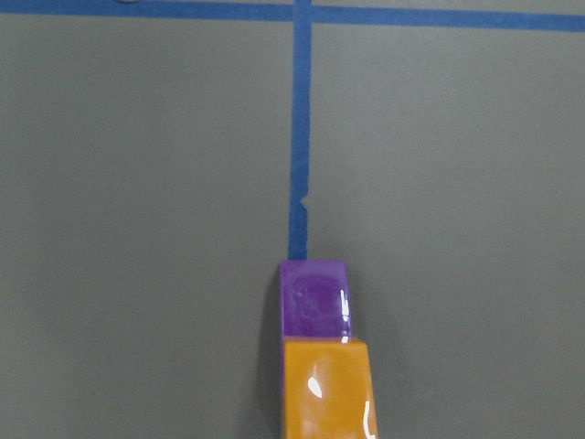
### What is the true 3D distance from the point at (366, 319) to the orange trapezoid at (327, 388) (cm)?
6.5

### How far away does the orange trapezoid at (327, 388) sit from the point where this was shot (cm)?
15.5

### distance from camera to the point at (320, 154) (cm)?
22.3

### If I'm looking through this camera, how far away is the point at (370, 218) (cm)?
22.0

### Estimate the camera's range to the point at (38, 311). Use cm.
20.9

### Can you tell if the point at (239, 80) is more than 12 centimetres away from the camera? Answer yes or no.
Yes

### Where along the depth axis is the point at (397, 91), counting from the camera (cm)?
22.8

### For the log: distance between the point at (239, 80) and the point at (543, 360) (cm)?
21.4

